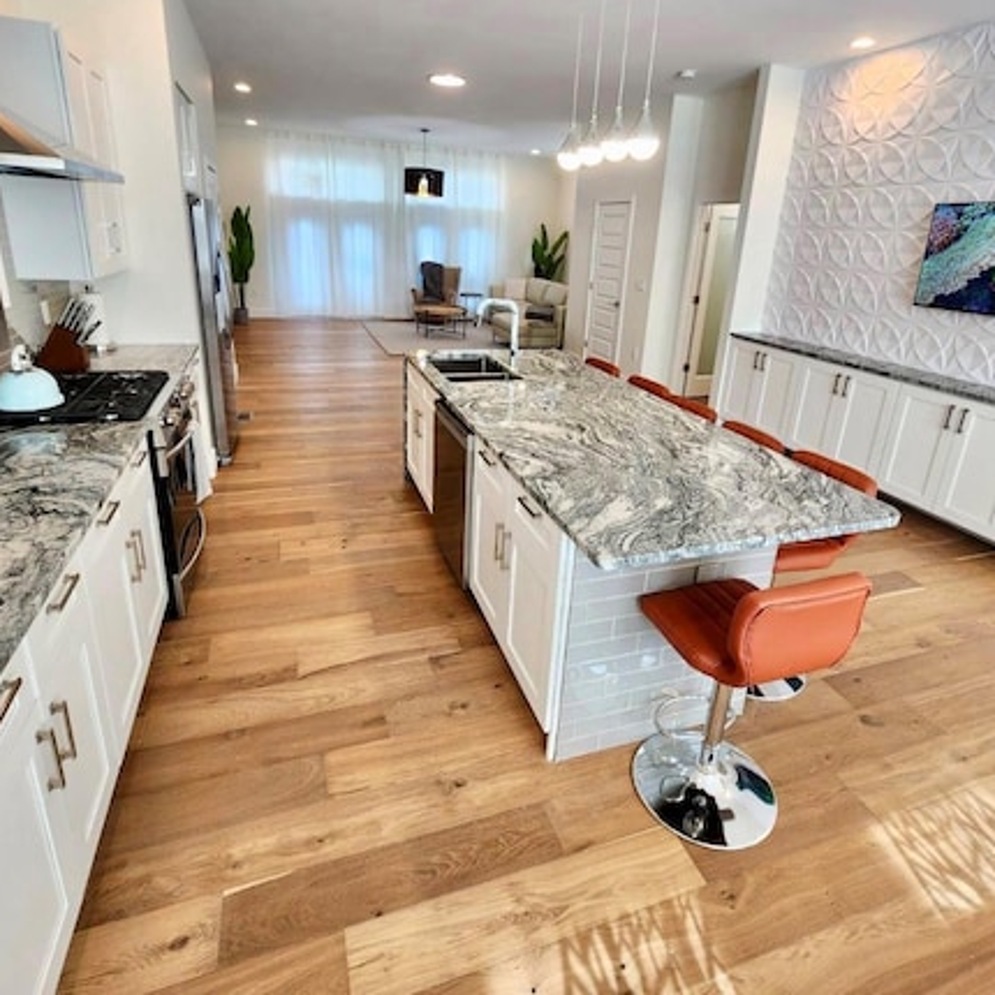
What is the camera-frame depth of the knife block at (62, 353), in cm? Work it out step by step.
Edge pixels: (34, 358), (89, 358)
Physical size across the view ≈ 22.9 cm
Size in pixels = 89 - 34 = 55 px
Focal length ≈ 610 px
Depth = focal length * physical size / size in pixels = 610 * 22.9 / 55 = 254.0 cm
